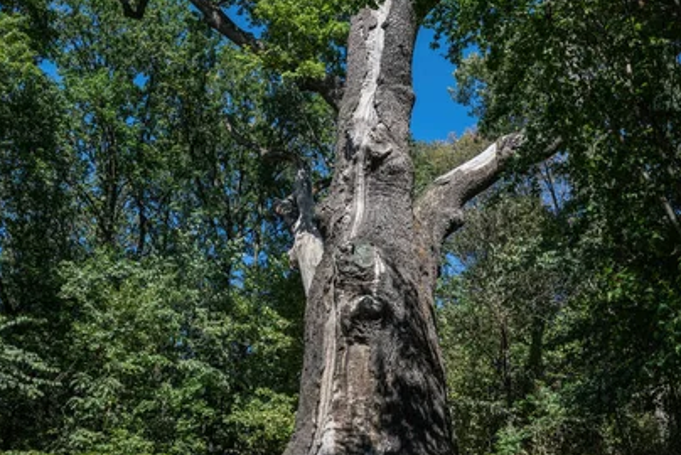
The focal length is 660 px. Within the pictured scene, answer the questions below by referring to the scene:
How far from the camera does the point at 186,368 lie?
52.0 ft

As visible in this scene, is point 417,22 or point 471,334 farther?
point 471,334

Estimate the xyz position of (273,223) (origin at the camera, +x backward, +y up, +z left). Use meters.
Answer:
(-24.79, 0.17, 2.47)

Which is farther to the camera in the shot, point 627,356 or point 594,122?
point 627,356

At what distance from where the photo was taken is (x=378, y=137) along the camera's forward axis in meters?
10.2

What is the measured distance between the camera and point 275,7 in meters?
12.9

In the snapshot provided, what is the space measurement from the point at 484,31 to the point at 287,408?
11.4 meters

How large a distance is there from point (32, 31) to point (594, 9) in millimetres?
18122

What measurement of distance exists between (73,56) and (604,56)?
21572 millimetres

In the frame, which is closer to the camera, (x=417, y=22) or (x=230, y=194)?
(x=417, y=22)

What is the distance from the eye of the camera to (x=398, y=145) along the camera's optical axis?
33.7 ft

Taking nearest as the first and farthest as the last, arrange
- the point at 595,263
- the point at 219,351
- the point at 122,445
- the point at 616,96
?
the point at 616,96 < the point at 595,263 < the point at 122,445 < the point at 219,351

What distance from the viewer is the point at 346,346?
876cm

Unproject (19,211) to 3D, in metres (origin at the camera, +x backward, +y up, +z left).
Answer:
(-19.63, 0.48, 9.37)

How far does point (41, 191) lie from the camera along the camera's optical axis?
64.4ft

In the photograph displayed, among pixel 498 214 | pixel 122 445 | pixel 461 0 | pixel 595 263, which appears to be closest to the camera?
pixel 595 263

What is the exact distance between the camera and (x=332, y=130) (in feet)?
76.2

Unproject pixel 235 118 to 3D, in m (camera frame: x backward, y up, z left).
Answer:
(-24.09, 3.96, 3.82)

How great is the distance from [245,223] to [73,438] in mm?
12361

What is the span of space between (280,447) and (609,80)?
43.1 ft

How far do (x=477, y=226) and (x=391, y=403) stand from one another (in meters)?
14.9

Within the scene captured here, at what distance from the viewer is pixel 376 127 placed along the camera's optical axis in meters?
10.2

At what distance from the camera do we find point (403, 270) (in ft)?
30.8
